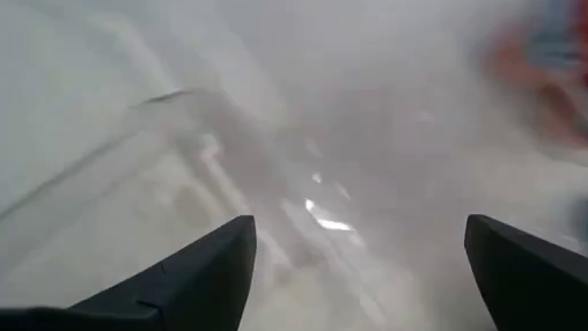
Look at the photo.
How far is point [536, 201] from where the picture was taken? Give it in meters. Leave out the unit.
0.328
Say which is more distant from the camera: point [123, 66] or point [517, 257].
point [123, 66]
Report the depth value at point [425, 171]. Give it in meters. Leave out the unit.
0.323
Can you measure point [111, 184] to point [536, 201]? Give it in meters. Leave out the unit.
0.373
